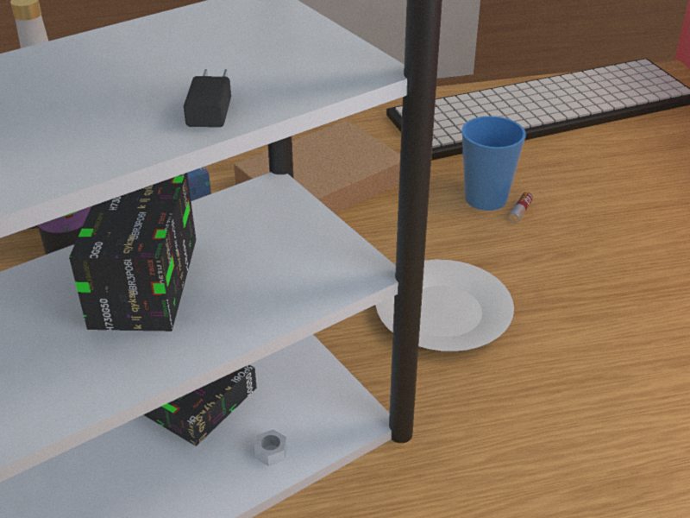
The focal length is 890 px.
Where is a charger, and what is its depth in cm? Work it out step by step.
Position in the image: (208, 100)
Edge pixels: (186, 97), (230, 97)
Size in the image = 230 - 186 = 44 px
Real size ≈ 2.7 cm
Distance from the camera = focal length · real size / size in the image = 890 · 2.7 / 44 = 54.6 cm
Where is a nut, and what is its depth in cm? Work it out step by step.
Position in the image: (272, 454)
Edge pixels: (270, 430), (270, 464)
Size in the image = 464 - 430 = 34 px
Real size ≈ 3.0 cm
Distance from the camera = focal length · real size / size in the image = 890 · 3.0 / 34 = 78.5 cm
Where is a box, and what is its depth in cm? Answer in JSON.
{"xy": [335, 166], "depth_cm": 109.4}
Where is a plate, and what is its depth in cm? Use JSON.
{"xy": [457, 306], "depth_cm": 93.6}
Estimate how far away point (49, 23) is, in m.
3.659
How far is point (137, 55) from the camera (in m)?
0.607
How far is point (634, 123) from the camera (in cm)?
123.9
